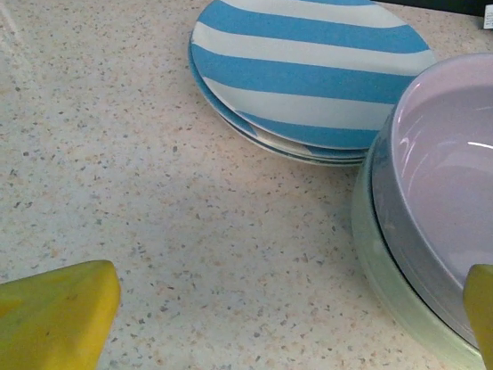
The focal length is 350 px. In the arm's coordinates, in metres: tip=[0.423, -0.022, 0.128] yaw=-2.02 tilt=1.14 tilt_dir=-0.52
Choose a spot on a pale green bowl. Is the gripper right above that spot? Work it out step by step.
Pale green bowl: at (391, 284)
Where the gripper would land: (257, 352)
Error right in the picture ≈ 0.055 m
Error up in the picture ≈ 0.020 m
Picture right, in the arm's axes = (cos(yaw), sin(yaw)) = (cos(-2.02), sin(-2.02)) = (-0.434, -0.901)
Picture up, in the arm's axes = (-sin(yaw), cos(yaw)) = (0.901, -0.434)
Move = error right × picture right + error up × picture up = 0.055 × (-0.434, -0.901) + 0.020 × (0.901, -0.434) = (-0.006, -0.058) m
Target = tip + move = (0.423, -0.022) + (-0.006, -0.058) = (0.417, -0.080) m
Length of the move = √((-0.006)² + (-0.058)²) = 0.058 m
Lined up (within 0.02 m)? 0.058 ≥ 0.02, so no
